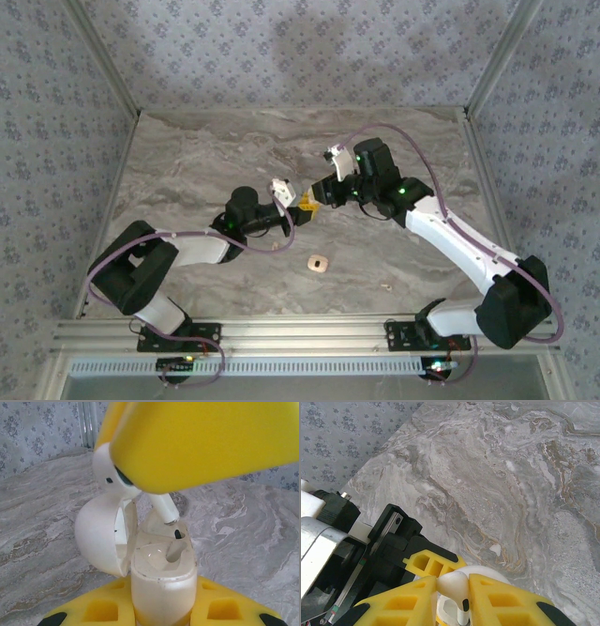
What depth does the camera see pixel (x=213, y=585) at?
7.8 cm
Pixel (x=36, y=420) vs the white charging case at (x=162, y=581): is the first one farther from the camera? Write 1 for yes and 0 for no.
1
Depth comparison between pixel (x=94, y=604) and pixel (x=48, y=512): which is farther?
pixel (x=48, y=512)
